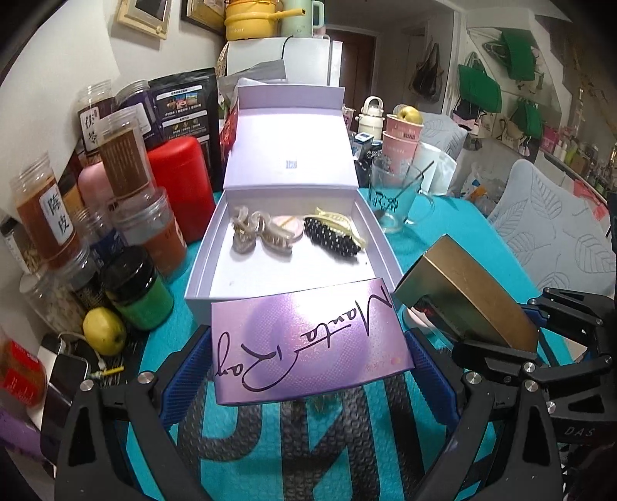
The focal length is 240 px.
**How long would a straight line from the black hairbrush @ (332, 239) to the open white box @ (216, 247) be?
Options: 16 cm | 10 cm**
16 cm

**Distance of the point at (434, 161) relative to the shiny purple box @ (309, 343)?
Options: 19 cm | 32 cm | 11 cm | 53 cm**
53 cm

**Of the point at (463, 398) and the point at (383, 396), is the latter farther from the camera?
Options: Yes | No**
Yes

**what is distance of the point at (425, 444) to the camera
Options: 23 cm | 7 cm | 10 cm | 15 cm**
15 cm

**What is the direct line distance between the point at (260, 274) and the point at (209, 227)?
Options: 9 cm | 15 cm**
9 cm

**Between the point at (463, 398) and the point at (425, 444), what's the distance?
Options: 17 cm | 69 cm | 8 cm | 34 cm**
17 cm

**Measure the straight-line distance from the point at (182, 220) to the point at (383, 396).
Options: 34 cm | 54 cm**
34 cm

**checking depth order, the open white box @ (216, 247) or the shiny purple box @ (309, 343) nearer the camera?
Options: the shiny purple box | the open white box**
the shiny purple box

